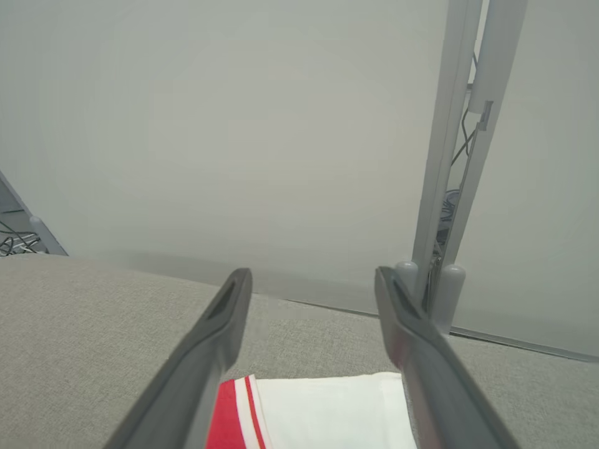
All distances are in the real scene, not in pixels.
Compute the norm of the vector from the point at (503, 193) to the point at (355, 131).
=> 21.6 cm
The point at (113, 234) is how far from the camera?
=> 73.7 cm
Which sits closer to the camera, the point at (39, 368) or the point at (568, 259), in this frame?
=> The point at (39, 368)
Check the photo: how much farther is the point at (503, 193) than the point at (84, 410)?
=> 16.1 cm
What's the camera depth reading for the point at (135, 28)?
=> 43.2 cm
